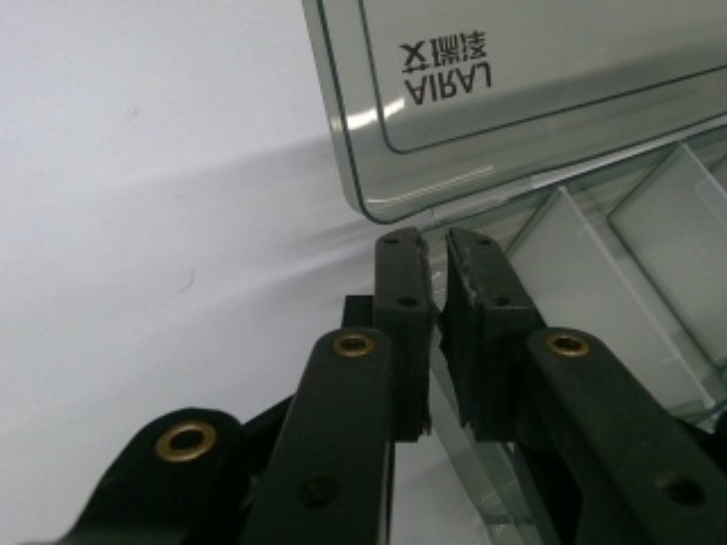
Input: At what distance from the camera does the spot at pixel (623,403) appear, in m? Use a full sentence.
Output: The z-distance from the camera to the spot at pixel (623,403) is 0.060 m.
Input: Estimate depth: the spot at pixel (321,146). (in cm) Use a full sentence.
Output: Seen from the camera, the spot at pixel (321,146) lies at a depth of 17.3 cm.
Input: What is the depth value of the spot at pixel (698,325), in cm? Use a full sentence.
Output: The spot at pixel (698,325) is at a depth of 15.2 cm.
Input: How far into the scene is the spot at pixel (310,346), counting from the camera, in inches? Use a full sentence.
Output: From where the picture was taken, the spot at pixel (310,346) is about 5.5 in away.
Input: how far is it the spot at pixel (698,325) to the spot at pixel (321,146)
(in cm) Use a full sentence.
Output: In the real scene, the spot at pixel (698,325) and the spot at pixel (321,146) are separated by 13.9 cm, point to point.
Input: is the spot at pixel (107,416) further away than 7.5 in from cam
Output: nope
